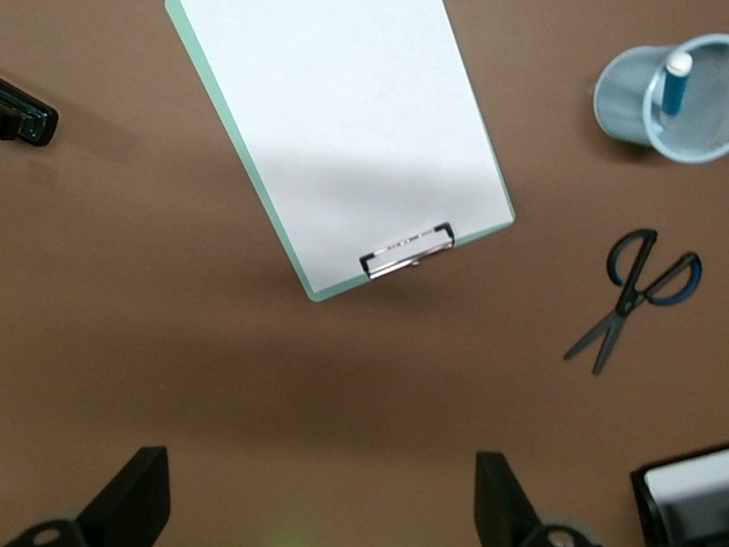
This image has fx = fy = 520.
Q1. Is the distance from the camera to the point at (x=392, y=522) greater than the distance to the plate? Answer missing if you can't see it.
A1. missing

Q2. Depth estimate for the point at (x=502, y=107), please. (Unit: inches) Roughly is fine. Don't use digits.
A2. nineteen inches

